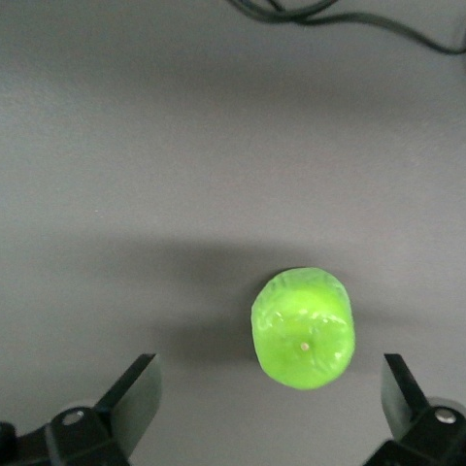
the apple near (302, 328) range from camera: 21.3 cm
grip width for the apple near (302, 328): 6.2 cm
